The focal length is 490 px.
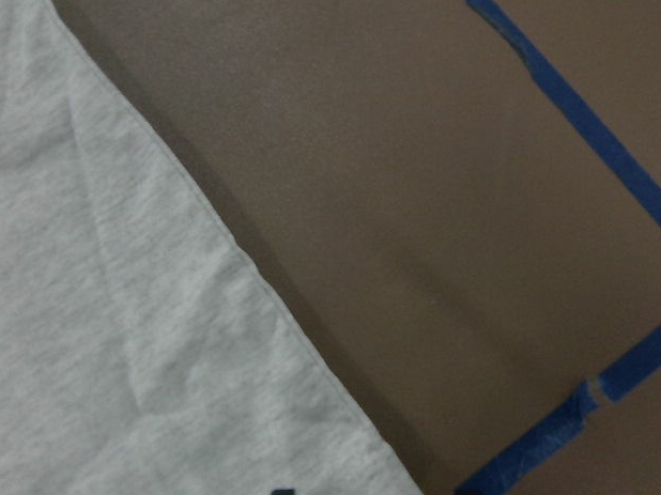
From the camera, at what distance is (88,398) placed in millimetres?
163

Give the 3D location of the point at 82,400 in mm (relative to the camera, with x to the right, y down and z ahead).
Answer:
(-81, 50, 163)

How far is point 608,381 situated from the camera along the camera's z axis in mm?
169

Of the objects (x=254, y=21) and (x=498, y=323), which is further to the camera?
(x=254, y=21)

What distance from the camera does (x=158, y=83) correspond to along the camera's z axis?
7.64 inches

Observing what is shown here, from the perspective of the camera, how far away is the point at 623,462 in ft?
0.536

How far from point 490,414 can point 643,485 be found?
54 mm

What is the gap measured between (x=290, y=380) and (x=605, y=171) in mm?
140

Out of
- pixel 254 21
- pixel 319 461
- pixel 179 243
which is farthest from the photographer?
pixel 254 21

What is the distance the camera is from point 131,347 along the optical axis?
168 mm

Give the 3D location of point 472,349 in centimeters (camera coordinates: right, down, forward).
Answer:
(4.9, 3.5, 17.2)

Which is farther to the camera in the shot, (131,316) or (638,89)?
(638,89)

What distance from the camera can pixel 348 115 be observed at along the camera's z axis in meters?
0.191

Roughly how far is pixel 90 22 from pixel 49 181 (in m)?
0.070

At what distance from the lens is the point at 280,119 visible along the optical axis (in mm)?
191

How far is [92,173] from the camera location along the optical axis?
18.0cm

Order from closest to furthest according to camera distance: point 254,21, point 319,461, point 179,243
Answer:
point 319,461
point 179,243
point 254,21

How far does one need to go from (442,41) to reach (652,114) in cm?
8.7

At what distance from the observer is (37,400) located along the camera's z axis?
16.3cm

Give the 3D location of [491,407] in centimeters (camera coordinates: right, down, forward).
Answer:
(5.5, 5.4, 16.7)

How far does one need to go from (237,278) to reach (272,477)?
0.065 metres

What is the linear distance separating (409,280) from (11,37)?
179 millimetres
